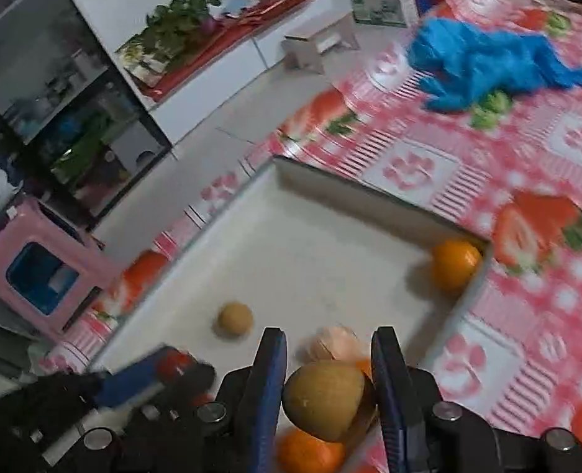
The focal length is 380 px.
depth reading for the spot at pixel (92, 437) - 7cm
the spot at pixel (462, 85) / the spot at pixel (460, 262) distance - 23cm
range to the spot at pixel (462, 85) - 35cm
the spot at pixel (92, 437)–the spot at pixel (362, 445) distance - 15cm
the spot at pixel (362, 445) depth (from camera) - 18cm
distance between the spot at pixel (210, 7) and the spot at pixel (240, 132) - 66cm
